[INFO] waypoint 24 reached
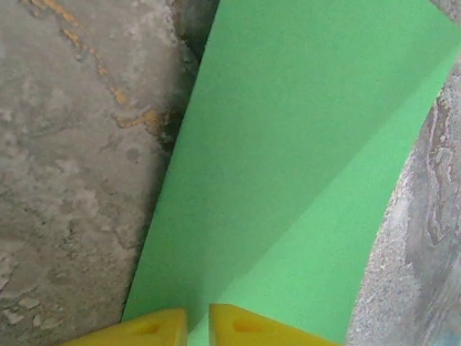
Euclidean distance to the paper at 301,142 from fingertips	4.7 centimetres
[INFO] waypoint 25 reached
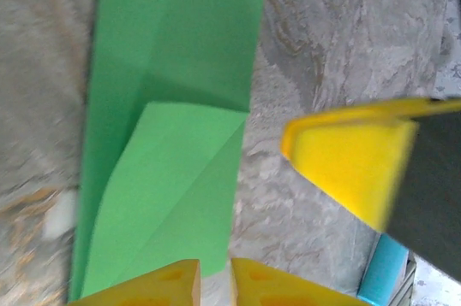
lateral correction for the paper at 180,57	1.5 centimetres to the left
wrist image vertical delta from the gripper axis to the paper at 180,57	4.4 centimetres up
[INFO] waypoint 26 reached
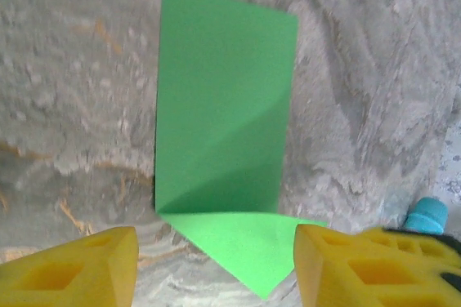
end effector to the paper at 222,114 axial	8.7 centimetres
